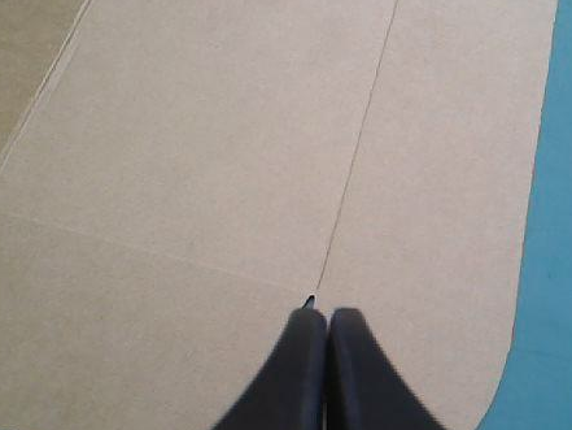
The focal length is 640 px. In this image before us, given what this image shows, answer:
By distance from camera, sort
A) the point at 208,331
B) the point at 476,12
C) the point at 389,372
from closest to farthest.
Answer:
the point at 389,372 < the point at 208,331 < the point at 476,12

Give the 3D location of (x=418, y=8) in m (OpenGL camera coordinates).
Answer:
(0.083, 0.130, -0.397)

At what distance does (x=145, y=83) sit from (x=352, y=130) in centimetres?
12.5

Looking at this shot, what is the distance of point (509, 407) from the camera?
0.302 metres

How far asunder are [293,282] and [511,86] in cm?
17.5

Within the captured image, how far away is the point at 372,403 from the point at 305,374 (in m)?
0.012

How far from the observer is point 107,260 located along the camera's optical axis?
13.41 inches

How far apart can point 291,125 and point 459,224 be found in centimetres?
10.9

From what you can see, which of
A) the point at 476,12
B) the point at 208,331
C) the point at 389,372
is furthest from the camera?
the point at 476,12

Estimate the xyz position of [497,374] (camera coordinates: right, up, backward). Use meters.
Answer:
(0.101, -0.076, -0.307)

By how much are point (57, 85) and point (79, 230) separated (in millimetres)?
94

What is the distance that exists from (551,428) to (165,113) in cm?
25.9

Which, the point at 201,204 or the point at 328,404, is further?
the point at 201,204

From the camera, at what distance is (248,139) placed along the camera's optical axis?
36.3cm

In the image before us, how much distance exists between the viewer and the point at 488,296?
322 millimetres

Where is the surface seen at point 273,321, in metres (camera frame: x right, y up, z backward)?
(-0.006, -0.053, -0.324)

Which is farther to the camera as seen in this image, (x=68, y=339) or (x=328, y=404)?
(x=68, y=339)

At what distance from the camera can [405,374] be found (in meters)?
0.310

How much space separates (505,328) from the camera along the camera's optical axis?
0.315m

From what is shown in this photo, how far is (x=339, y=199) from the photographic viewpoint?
0.347m

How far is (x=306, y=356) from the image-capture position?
0.325 feet

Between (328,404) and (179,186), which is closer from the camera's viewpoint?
(328,404)

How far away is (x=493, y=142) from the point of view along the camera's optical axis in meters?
0.357
